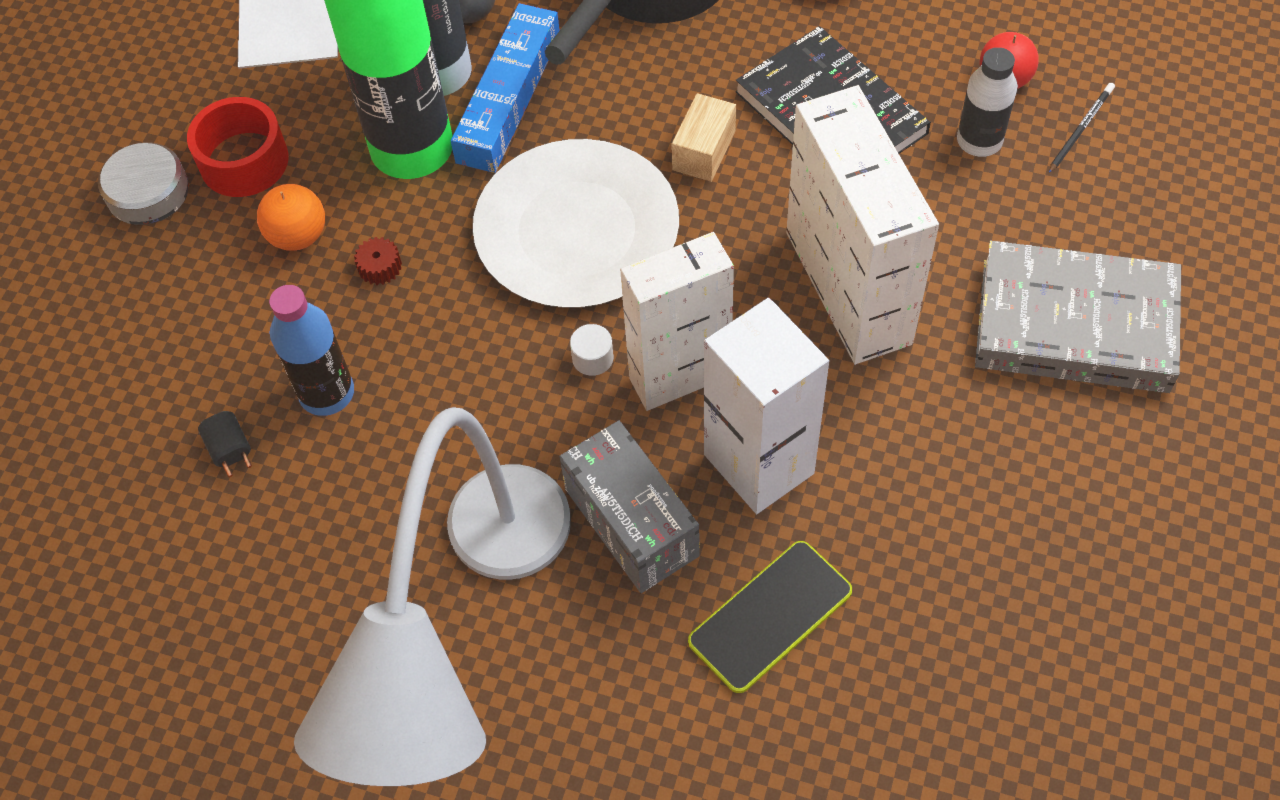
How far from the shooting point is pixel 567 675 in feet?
4.378

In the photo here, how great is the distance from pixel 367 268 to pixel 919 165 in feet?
1.861

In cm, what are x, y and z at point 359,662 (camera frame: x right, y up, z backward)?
(-17.9, -16.7, -99.1)

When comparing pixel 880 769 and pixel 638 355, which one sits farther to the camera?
pixel 638 355

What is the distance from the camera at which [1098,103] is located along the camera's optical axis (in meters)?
1.612

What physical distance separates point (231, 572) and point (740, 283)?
0.553 metres

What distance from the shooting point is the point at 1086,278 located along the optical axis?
4.835ft

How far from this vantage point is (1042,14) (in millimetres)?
1684

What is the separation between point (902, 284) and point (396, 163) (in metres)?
0.541

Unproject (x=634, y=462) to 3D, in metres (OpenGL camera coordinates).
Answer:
(-0.005, -0.054, -1.356)

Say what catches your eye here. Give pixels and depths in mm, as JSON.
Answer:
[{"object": "bottle", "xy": [988, 104], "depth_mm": 1523}, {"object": "gear", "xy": [378, 261], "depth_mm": 1530}]

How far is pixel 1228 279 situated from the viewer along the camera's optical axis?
1.508 metres

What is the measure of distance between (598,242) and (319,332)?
1.036 feet

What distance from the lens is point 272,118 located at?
1590mm

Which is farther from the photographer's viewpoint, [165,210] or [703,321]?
[165,210]

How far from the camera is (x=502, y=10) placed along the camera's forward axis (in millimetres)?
1716

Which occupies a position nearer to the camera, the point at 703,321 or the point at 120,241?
the point at 703,321

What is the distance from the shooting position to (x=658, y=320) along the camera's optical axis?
133.4 cm
